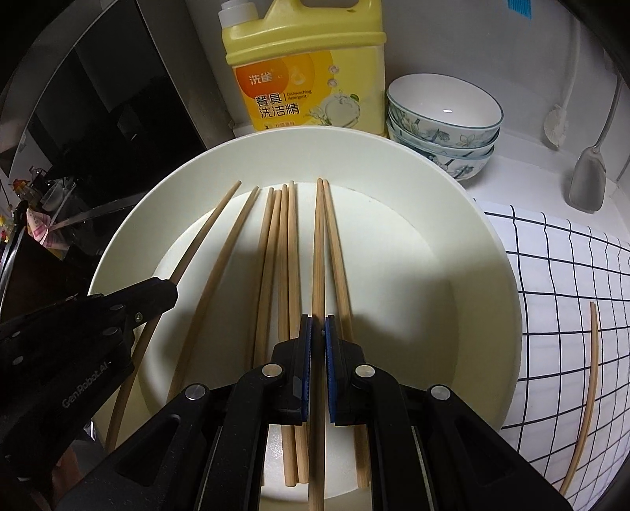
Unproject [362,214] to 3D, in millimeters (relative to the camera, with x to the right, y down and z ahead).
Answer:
(38, -44, 193)

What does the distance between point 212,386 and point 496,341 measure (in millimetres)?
178

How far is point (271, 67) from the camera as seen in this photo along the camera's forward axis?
148 millimetres

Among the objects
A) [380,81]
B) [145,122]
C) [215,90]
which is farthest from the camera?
[215,90]

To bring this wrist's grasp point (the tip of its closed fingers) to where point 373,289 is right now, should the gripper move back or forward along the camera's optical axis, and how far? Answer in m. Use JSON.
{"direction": "forward", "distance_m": 0.034}

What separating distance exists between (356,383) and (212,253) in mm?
170

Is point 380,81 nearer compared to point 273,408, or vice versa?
point 273,408

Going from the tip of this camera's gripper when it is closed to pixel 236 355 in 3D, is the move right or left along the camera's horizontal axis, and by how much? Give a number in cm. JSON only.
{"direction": "left", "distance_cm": 5.7}

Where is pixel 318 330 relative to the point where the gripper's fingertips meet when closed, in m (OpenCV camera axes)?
(0.000, -0.004, -0.004)

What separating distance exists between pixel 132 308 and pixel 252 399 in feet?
0.285

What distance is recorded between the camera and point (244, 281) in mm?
180

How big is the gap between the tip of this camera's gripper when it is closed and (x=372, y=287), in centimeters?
5.7

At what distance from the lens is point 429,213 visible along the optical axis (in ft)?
0.508

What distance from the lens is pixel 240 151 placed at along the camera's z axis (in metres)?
0.192

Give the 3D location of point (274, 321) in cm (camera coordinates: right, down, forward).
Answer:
(-2.9, 3.6, 16.0)

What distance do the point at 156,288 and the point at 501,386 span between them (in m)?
0.188

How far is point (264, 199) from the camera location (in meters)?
0.217

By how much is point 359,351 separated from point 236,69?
23.3 cm

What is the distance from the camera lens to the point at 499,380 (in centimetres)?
7.9

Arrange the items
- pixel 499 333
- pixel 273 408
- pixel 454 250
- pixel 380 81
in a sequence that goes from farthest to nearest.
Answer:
pixel 380 81 > pixel 454 250 > pixel 499 333 > pixel 273 408

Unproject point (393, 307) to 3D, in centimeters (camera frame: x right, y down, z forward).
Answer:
(5.2, 2.6, 15.5)

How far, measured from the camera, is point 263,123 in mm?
203

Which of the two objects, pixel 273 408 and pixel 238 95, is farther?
pixel 238 95

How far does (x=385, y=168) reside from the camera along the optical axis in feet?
0.548

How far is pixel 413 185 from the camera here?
156 millimetres

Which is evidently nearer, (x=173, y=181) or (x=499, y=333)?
(x=499, y=333)

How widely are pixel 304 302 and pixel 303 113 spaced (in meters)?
0.168
